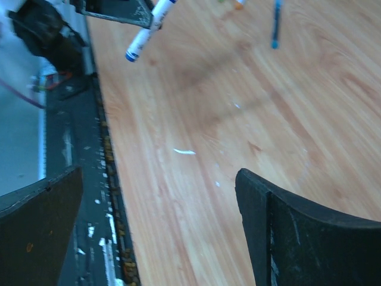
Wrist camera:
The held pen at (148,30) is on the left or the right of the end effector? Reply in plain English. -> Left for the held pen at (148,30).
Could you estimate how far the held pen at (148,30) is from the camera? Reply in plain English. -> I'd say 27.9 cm.
